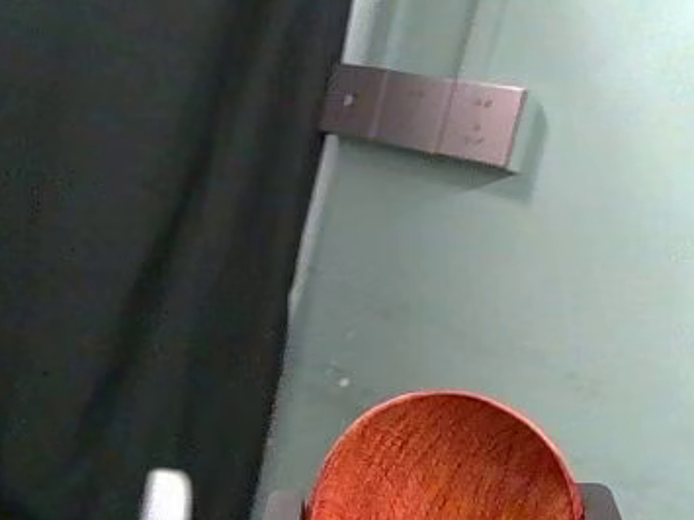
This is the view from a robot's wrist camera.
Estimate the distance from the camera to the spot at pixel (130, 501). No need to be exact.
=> 975 mm.
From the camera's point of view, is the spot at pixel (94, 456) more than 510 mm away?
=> yep
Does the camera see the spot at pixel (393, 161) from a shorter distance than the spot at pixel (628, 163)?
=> nope
